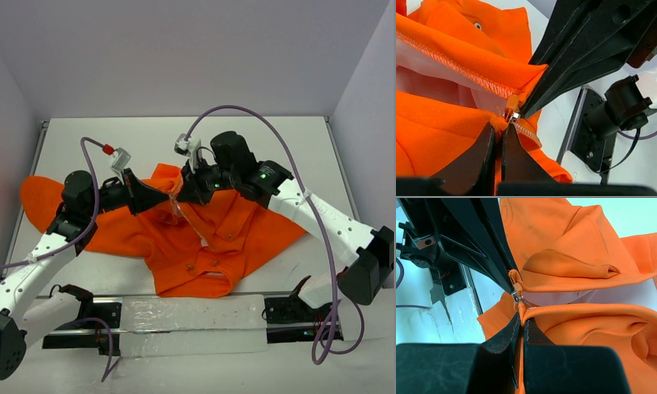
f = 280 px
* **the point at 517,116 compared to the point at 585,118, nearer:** point at 517,116
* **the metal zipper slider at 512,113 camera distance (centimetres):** 16.4
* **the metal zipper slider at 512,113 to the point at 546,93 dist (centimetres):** 2.3
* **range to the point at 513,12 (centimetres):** 62.5
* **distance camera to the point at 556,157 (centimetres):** 52.2
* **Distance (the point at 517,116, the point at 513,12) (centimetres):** 50.2
